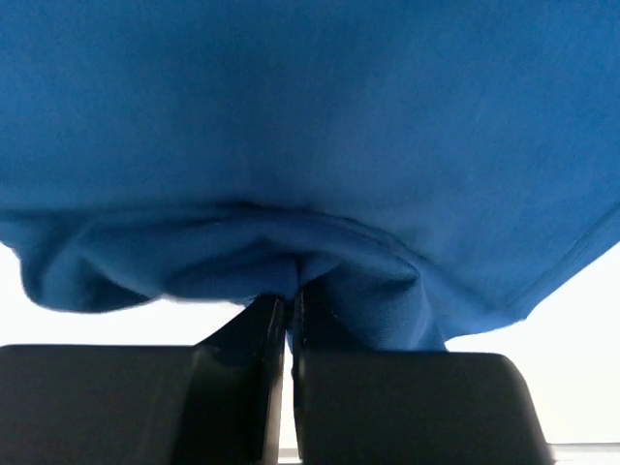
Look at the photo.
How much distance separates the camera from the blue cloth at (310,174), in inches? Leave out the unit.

5.1

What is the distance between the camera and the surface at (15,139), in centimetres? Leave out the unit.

10.9

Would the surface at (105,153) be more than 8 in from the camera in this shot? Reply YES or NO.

NO.

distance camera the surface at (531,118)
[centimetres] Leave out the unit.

12.6

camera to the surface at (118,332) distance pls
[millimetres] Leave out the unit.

163

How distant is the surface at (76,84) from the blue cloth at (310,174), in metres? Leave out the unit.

0.073

